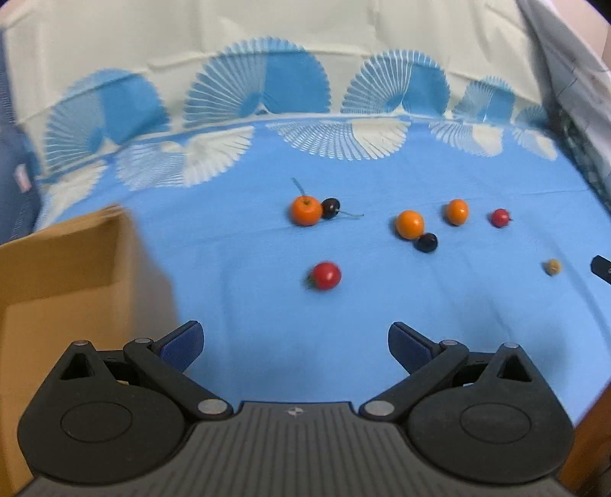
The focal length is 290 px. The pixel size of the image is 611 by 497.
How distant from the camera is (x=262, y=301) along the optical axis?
0.299m

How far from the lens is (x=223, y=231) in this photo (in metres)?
0.351

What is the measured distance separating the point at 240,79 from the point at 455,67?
47.3 centimetres

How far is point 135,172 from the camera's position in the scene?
16.36 inches

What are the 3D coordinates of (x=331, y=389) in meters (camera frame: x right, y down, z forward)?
(0.031, 0.127, 0.247)

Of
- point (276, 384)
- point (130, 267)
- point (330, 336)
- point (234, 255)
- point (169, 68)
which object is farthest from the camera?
point (169, 68)

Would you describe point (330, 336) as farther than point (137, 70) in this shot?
No

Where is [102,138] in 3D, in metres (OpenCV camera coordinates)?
(-0.360, -0.214, 0.400)

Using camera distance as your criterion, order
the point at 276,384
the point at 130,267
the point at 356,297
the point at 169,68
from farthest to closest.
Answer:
the point at 169,68, the point at 356,297, the point at 276,384, the point at 130,267

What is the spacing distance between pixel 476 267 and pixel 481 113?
1.727ft

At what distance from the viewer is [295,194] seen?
38.8 centimetres

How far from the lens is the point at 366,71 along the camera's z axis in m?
0.458

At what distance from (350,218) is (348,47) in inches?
13.38

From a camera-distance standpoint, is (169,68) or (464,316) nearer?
(464,316)

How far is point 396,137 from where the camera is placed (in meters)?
0.482

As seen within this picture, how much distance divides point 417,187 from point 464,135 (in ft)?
0.862

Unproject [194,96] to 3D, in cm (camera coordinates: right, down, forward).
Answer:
(-17.9, -27.3, 41.0)

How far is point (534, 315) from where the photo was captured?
28.2cm

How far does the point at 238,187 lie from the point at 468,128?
0.545 meters

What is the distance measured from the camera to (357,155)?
0.444 meters

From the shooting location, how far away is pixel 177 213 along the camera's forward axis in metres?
0.368

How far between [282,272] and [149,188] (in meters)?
0.261
